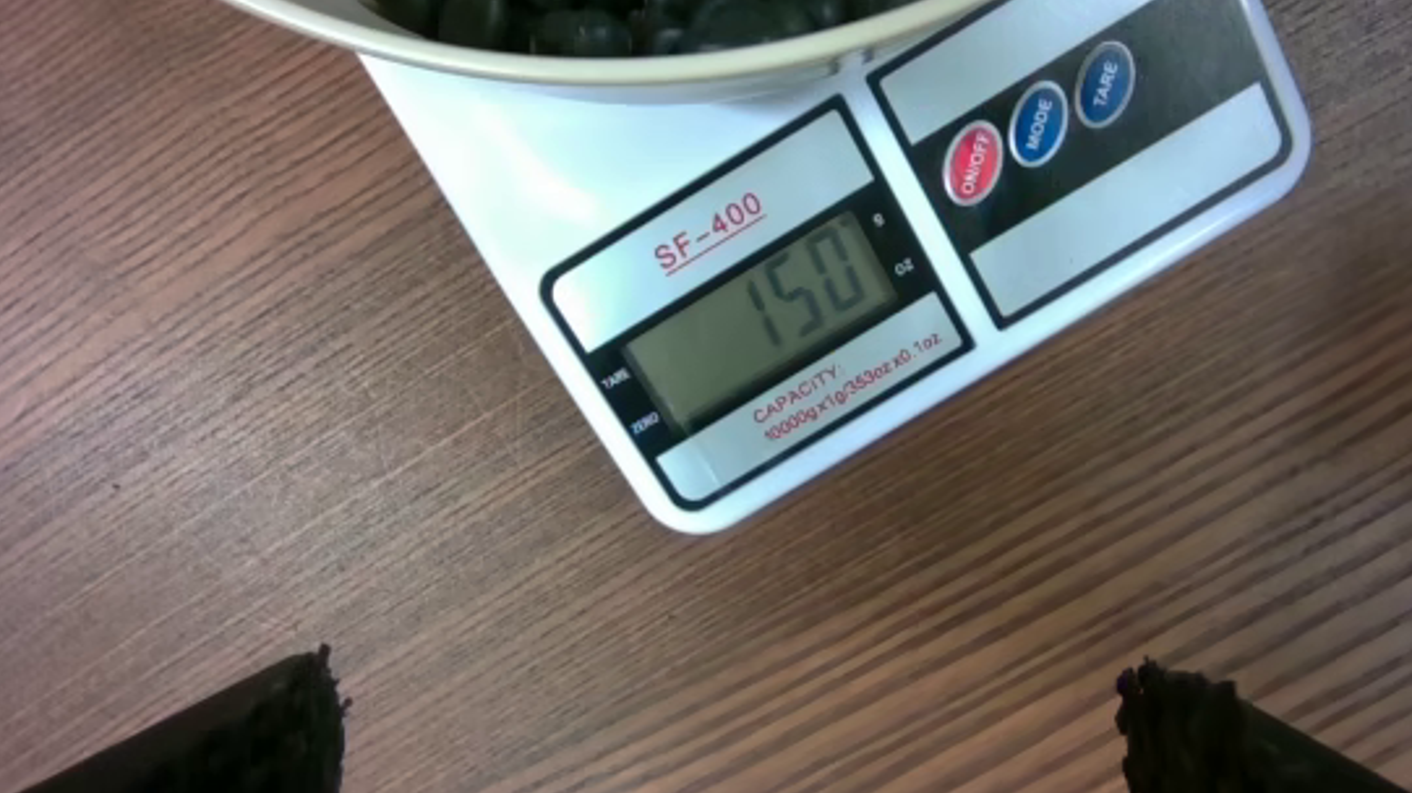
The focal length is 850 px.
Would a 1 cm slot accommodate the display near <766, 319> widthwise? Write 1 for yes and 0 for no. 0
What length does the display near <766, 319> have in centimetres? About 5.1 cm.
